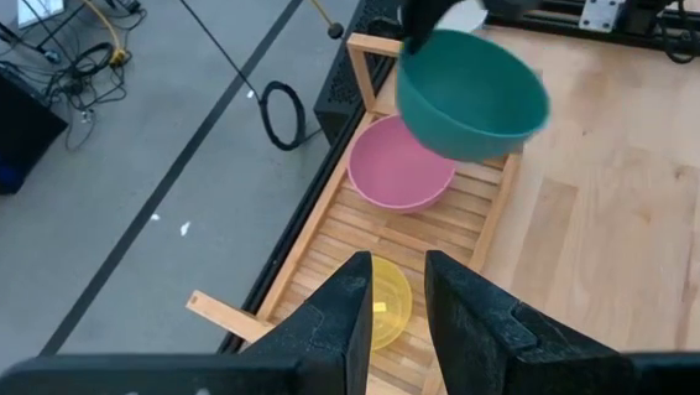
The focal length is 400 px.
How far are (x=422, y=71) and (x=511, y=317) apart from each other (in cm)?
37.4

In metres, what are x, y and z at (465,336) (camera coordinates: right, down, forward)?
(0.022, 0.026, 0.075)

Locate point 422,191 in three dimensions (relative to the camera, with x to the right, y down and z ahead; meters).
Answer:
(0.103, -0.009, 0.563)

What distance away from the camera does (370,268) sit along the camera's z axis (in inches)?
3.66

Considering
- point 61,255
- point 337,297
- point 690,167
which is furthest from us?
point 61,255

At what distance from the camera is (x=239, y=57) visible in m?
2.108

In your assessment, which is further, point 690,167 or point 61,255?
point 61,255

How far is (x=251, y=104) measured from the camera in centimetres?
193.5

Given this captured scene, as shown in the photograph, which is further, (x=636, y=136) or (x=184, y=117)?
(x=184, y=117)

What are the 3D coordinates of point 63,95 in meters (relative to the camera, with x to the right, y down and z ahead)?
(-1.559, -0.553, 2.232)

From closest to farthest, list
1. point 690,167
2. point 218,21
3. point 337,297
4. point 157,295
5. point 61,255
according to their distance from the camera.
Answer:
1. point 337,297
2. point 690,167
3. point 157,295
4. point 61,255
5. point 218,21

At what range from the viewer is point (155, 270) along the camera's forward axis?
64.62 inches

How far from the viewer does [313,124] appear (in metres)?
1.794

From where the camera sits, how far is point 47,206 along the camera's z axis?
1.936m

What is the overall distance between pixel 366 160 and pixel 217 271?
3.912 ft

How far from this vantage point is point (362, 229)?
0.586m

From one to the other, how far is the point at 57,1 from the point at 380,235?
9.051ft

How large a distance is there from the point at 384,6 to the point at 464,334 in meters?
1.158

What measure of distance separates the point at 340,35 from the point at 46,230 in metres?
1.591

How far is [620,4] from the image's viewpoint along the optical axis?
63.9 centimetres

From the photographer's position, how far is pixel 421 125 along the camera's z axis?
34.8 centimetres

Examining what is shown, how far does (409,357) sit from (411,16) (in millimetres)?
389

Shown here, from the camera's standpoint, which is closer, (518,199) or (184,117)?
(518,199)
